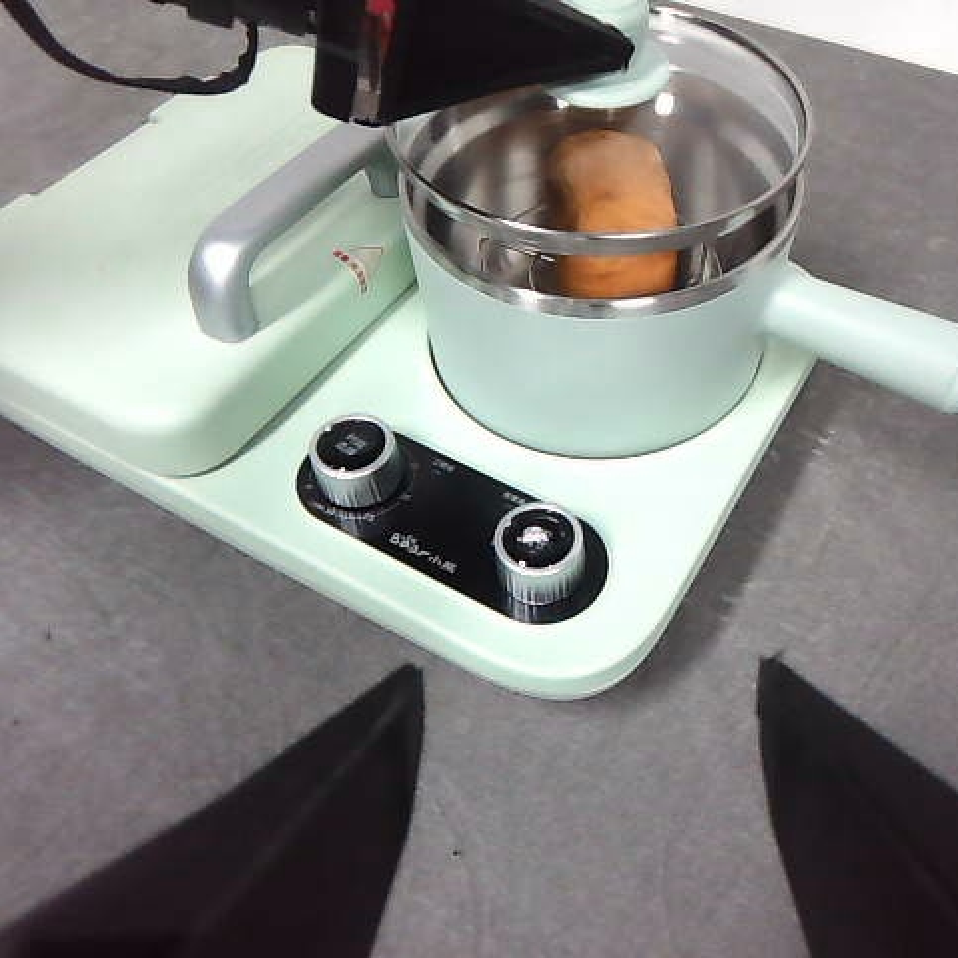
(1) I need the distance from the fingertips to the steamer at (593,340). Reply in plain English.
Solution: The distance separating the steamer at (593,340) from the fingertips is 212 millimeters.
(2) Gripper pointing at the orange-brown potato at (609,206) with under 22 millimeters of offset from its axis?
Solution: Nope.
(3) What forward advance puts the fingertips level with the orange-brown potato at (609,206)? Reply in plain English.
Solution: The forward offset of the orange-brown potato at (609,206) from the gripper's fingertips along the tool axis is 255 millimeters.
